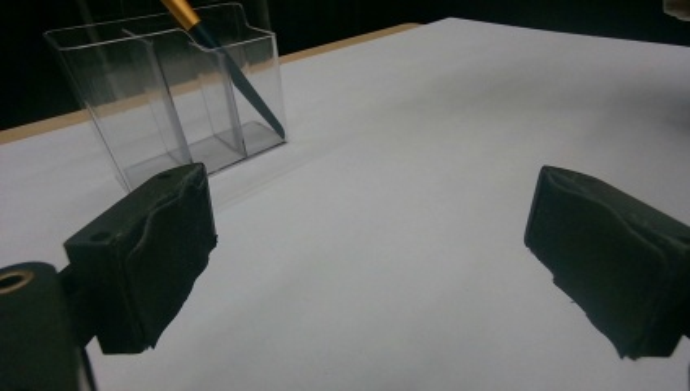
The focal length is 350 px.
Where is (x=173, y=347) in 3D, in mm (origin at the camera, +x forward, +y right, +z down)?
(153, -75, 66)

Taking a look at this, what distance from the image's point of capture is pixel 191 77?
0.22m

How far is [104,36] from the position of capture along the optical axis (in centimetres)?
22.6

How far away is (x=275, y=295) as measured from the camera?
6.88 inches

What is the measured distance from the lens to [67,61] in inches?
7.16

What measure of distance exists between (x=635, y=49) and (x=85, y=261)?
27.36 inches

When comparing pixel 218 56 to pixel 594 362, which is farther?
pixel 218 56

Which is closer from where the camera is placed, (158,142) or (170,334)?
(170,334)

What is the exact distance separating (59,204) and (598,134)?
1.391 feet

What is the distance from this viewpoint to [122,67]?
197 mm

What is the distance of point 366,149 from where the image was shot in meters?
0.29

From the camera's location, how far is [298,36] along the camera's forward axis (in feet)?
6.03

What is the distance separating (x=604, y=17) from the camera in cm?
60.3

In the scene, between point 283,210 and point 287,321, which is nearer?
point 287,321

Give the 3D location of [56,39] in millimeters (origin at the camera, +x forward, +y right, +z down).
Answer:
(205, -169, -91)

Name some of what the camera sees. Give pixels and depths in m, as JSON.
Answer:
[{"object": "organiser", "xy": [174, 98], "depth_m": 0.222}]

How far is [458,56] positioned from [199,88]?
40.1 cm

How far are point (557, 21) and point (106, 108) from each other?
76.4cm
